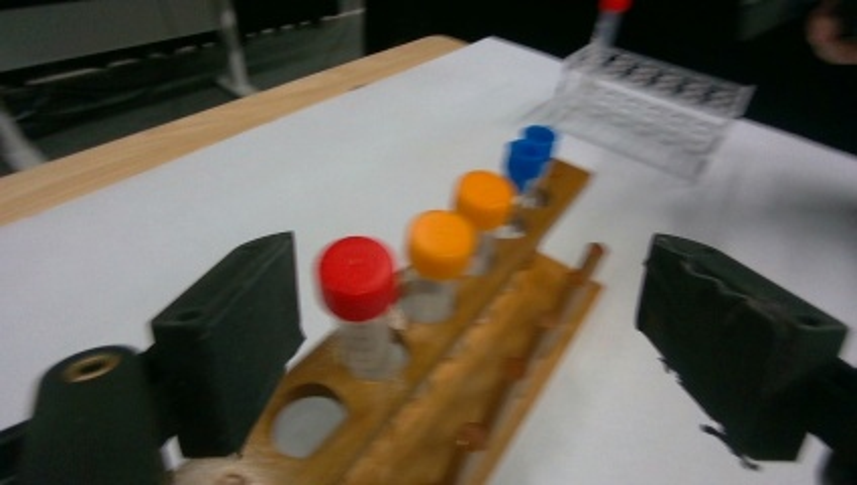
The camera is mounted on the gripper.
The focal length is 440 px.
### Does the red cap at (354, 263) measure less than 0.04 m from side to side? True or false?
True.

